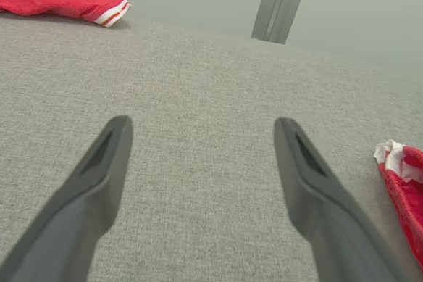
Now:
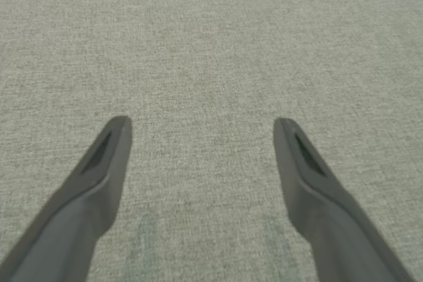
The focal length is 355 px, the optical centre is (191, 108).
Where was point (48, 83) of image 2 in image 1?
[151, 96]
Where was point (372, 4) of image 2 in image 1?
[368, 95]
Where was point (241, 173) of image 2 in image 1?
[259, 167]
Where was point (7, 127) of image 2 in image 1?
[127, 114]
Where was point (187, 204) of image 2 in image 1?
[226, 173]
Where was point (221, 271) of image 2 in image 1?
[240, 208]
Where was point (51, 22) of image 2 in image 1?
[153, 62]
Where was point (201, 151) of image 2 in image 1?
[238, 151]
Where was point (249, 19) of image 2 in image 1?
[280, 87]
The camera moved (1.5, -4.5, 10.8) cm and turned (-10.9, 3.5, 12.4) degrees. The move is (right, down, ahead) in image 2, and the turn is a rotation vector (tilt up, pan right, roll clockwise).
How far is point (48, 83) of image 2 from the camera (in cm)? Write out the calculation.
Same point in image 1: (151, 96)
Lens distortion: small
Without the rotation = (151, 96) rotated by (10.9, -3.5, -12.4) degrees = (119, 39)
Parallax in x = 119 - 48 = 71 px
Pixels from centre = 119 - 191 = -72 px
Depth = (focal length · move right - pixels from centre · move ahead) / parallax = (355 · 1.5 - (-72) · 10.8) / 71 = (532.5 - (-777.6)) / 71 = 1310.1 / 71 = 18.5 cm
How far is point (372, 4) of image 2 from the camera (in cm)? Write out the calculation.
Same point in image 1: (368, 95)
Lens distortion: small
Without the rotation = (368, 95) rotated by (10.9, -3.5, -12.4) degrees = (333, -8)
Parallax in x = 333 - 372 = -39 px
Pixels from centre = 333 - 191 = 142 px
Depth = (focal length · move right - pixels from centre · move ahead) / parallax = (355 · 1.5 - 142 · 10.8) / (-39) = (532.5 - 1533.6) / (-39) = -1001.1 / (-39) = 25.7 cm
